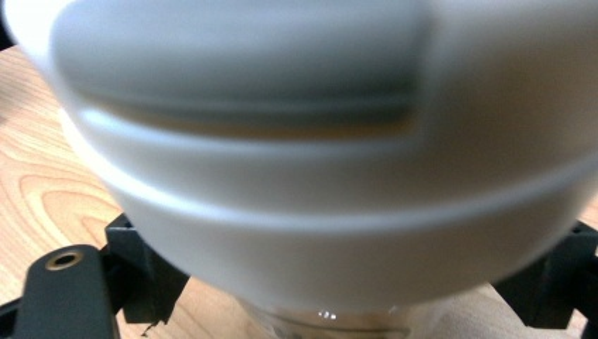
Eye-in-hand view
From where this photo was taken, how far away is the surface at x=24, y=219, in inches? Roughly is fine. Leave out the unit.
7

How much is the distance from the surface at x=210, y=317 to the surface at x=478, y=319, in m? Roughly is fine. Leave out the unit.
0.10

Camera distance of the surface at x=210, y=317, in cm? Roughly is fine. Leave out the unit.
10

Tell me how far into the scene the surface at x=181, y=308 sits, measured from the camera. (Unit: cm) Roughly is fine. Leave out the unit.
11

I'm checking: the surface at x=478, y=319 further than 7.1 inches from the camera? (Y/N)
N

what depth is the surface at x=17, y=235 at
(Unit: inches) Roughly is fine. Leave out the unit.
6

